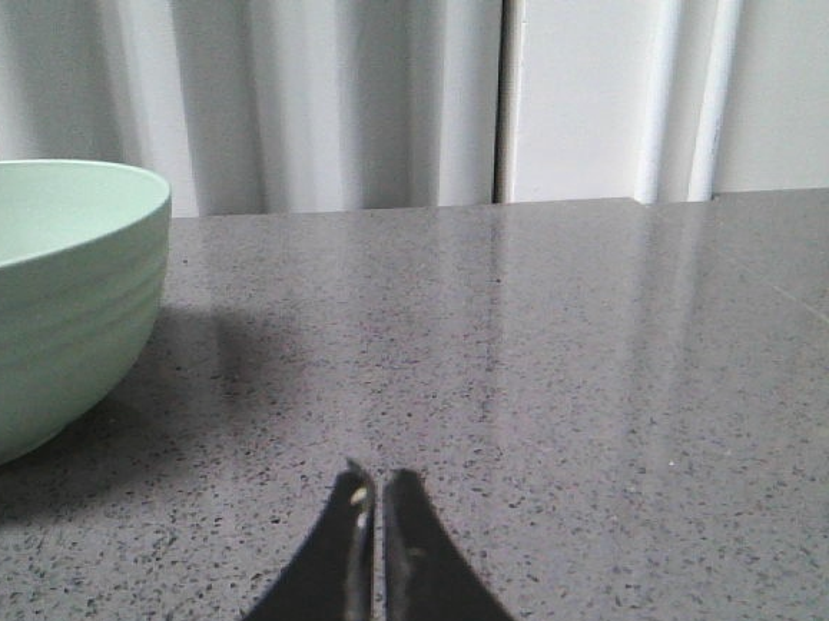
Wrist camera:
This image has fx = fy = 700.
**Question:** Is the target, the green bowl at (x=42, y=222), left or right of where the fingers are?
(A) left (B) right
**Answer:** (A) left

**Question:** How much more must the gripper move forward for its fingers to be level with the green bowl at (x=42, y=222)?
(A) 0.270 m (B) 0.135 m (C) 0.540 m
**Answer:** (A) 0.270 m

